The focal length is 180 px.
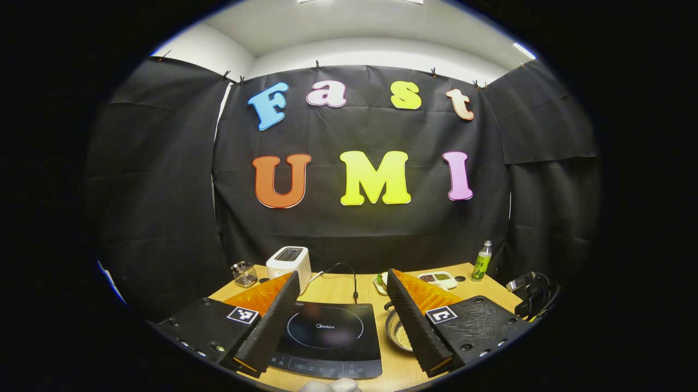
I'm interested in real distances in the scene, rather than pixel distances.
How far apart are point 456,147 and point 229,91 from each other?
1.448 m

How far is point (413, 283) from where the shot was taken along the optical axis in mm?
113

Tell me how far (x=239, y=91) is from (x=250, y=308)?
1285 mm

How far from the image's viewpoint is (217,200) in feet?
2.449

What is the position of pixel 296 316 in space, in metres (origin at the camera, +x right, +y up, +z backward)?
(-0.146, -0.378, -0.371)

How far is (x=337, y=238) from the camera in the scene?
2.638 feet

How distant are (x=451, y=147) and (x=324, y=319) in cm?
102.9

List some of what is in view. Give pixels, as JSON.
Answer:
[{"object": "cooktop", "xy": [327, 337]}]

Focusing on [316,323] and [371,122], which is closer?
[316,323]

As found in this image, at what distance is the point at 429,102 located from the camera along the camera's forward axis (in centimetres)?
78.7

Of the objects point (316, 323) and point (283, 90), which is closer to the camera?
point (316, 323)

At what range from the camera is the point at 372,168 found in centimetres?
80.0

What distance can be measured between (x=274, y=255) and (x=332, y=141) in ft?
2.063

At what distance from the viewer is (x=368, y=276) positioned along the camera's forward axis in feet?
2.319

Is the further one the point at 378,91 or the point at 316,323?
the point at 378,91

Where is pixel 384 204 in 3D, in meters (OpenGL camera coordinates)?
(0.167, -0.027, -0.800)

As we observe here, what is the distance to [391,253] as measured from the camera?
0.803 m

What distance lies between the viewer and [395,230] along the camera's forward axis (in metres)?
0.801
